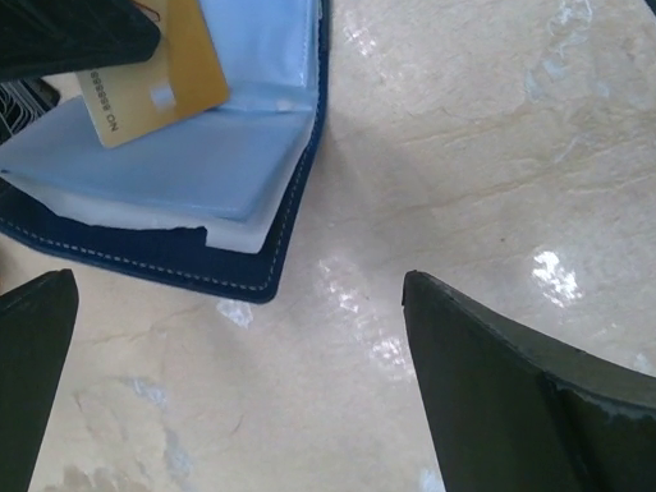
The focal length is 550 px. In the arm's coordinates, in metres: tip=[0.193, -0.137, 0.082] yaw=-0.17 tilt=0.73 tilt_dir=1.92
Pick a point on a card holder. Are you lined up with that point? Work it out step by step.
Card holder: at (165, 256)
Where the gripper would land if it went straight down: (261, 271)
Offset right in the picture ≈ -0.028 m
Offset up in the picture ≈ 0.003 m
Picture right, in the arm's axes = (cos(yaw), sin(yaw)) = (cos(-0.17), sin(-0.17)) = (0.986, -0.169)
Picture up, in the arm's axes = (-sin(yaw), cos(yaw)) = (0.169, 0.986)
Move = offset right · picture right + offset up · picture up = -0.028 · (0.986, -0.169) + 0.003 · (0.169, 0.986) = (-0.027, 0.008) m
Goal = tip + move = (0.193, -0.137) + (-0.027, 0.008) = (0.166, -0.129) m
Distance to move = √((-0.027)² + 0.008²) = 0.028 m
Lined up (within 0.02 m)? 0.028 ≥ 0.02, so no
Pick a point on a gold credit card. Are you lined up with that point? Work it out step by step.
Gold credit card: at (143, 96)
Where the gripper would land if it went straight down: (261, 271)
Offset right in the picture ≈ -0.053 m
Offset up in the picture ≈ 0.049 m
Picture right, in the arm's axes = (cos(yaw), sin(yaw)) = (cos(-0.17), sin(-0.17)) = (0.986, -0.169)
Picture up, in the arm's axes = (-sin(yaw), cos(yaw)) = (0.169, 0.986)
Move = offset right · picture right + offset up · picture up = -0.053 · (0.986, -0.169) + 0.049 · (0.169, 0.986) = (-0.044, 0.057) m
Goal = tip + move = (0.193, -0.137) + (-0.044, 0.057) = (0.149, -0.080) m
Distance to move = √((-0.044)² + 0.057²) = 0.072 m
Lined up (within 0.02 m)? 0.072 ≥ 0.02, so no
